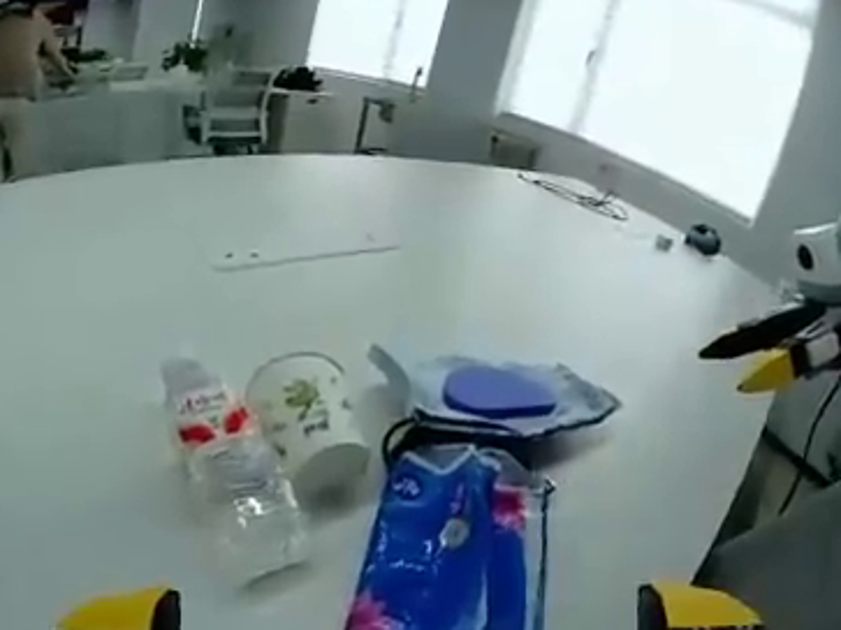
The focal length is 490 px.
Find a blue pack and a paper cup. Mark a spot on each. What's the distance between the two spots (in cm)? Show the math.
Blue pack: at (450, 594), depth ≈ 25.0 cm
Paper cup: at (295, 394), depth ≈ 31.1 cm
Difference across the image ≈ 14.5 cm
Depth difference = 31.1 − 25.0 = 6.1 cm
Straight-line distance = √(difference across the image² + depth difference²) = √(14.5² + 6.1²) = 15.7 cm
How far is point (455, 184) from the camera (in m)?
1.240
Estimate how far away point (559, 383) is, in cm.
46.3
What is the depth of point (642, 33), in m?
1.938
